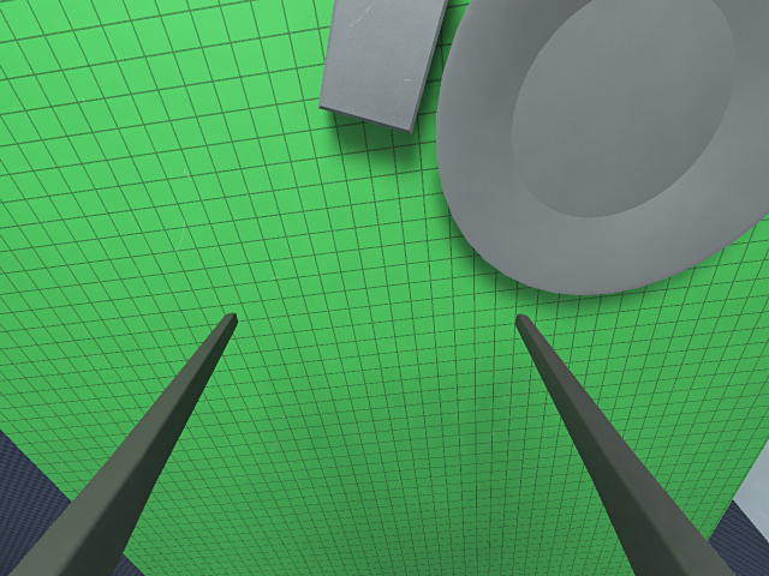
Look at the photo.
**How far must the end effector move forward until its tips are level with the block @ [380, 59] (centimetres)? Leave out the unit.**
3.7

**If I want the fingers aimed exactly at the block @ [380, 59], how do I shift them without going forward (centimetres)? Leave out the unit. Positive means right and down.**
[0.2, -8.7]

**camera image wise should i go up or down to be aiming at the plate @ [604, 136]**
up

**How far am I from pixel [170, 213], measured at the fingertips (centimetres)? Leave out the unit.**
12.2

